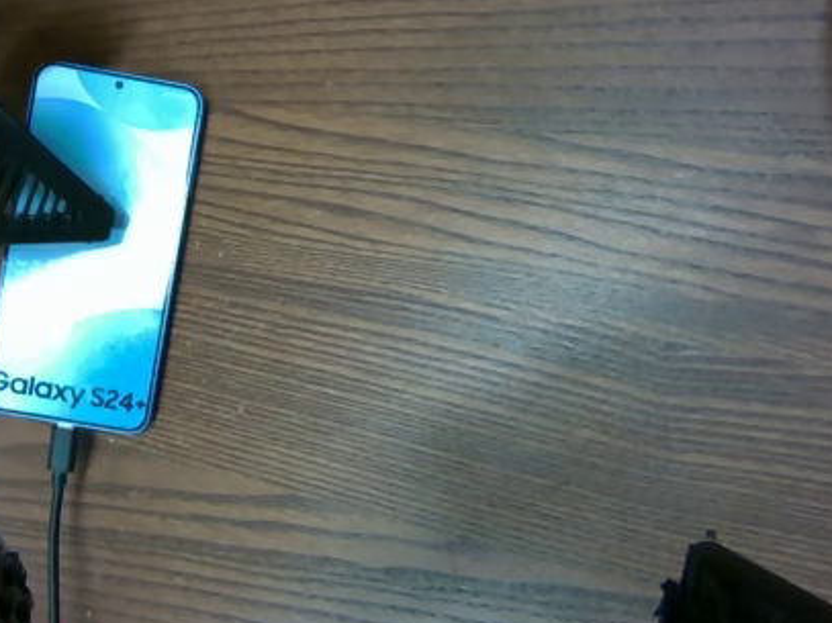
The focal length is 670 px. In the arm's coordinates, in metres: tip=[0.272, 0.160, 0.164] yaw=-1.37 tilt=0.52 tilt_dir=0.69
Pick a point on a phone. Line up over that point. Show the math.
Phone: pixel (82, 313)
Spot straight below the gripper: (477, 430)
Gap right in the picture ~ -0.172 m
Gap up in the picture ~ 0.047 m
Picture right, in the arm's axes = (cos(yaw), sin(yaw)) = (cos(-1.37), sin(-1.37)) = (0.199, -0.980)
Picture up, in the arm's axes = (-sin(yaw), cos(yaw)) = (0.980, 0.199)
Move = gap right * picture right + gap up * picture up = -0.172 * (0.199, -0.980) + 0.047 * (0.980, 0.199) = (0.012, 0.178) m
New position = tip + move = (0.272, 0.160) + (0.012, 0.178) = (0.284, 0.338) m
Distance to move = sqrt(0.012**2 + 0.178**2) = 0.178 m
Already lined up (within 0.02 m)? 0.178 >= 0.02, so no
